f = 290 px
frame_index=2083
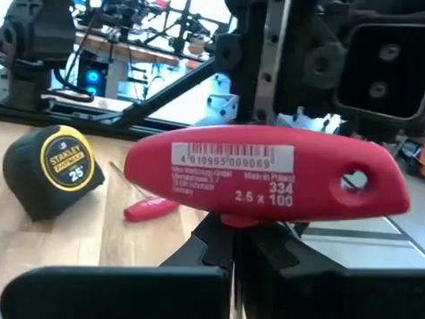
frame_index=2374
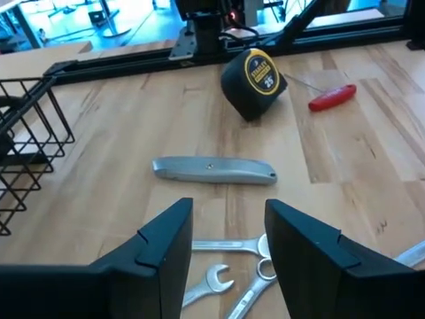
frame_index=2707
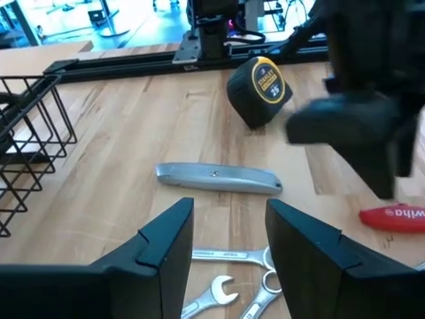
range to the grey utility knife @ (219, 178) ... 31.6 centimeters
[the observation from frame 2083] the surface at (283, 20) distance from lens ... 14.8 centimeters
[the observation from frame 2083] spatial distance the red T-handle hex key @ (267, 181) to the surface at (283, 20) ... 10.8 centimeters
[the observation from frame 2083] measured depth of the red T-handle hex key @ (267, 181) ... 7.5 centimeters
